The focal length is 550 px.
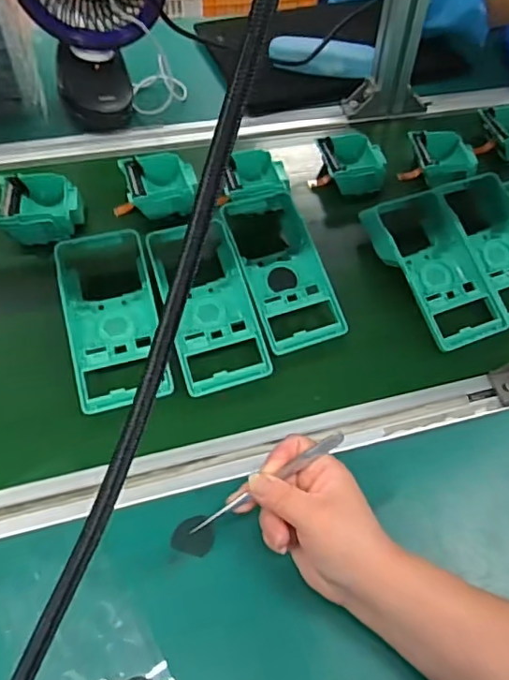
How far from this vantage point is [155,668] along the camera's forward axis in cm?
39.2

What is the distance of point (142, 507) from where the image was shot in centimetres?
45.6

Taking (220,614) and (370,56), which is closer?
(220,614)

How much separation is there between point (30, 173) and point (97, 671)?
49.2 centimetres

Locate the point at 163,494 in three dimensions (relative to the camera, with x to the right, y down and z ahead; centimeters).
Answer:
(-7.3, 12.4, 46.1)

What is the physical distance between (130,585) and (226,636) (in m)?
0.079

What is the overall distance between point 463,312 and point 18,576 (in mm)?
451

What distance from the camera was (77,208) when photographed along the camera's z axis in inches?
24.17

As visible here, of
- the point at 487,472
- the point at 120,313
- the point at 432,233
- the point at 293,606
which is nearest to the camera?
the point at 293,606

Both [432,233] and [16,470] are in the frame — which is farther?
[432,233]

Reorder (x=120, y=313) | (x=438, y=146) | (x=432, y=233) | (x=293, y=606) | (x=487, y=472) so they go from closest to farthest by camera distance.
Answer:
1. (x=293, y=606)
2. (x=487, y=472)
3. (x=120, y=313)
4. (x=432, y=233)
5. (x=438, y=146)

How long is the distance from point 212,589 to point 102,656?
0.084 metres

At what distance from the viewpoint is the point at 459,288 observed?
561mm

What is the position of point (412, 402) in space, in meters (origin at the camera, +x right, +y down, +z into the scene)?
(0.147, 0.057, 0.509)

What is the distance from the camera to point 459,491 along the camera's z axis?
18.22 inches

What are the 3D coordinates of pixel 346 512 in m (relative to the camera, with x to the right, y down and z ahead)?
(0.064, 0.117, 0.381)

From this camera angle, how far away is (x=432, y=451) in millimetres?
479

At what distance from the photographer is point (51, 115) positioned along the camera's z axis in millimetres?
748

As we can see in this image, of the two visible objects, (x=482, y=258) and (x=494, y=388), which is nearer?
(x=494, y=388)

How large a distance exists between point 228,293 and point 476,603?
33.7 centimetres

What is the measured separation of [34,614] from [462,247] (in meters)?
0.504

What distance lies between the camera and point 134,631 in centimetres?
40.6

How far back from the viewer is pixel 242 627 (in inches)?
15.73
